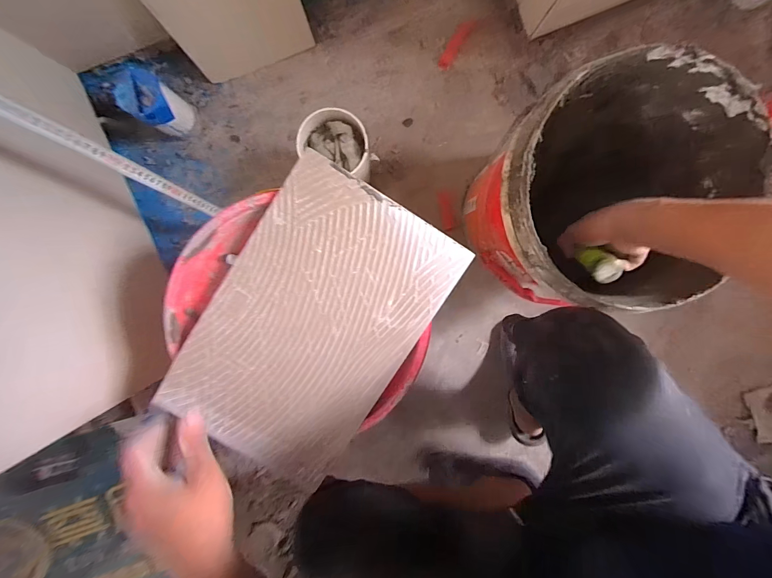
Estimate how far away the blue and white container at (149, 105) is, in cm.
62.0
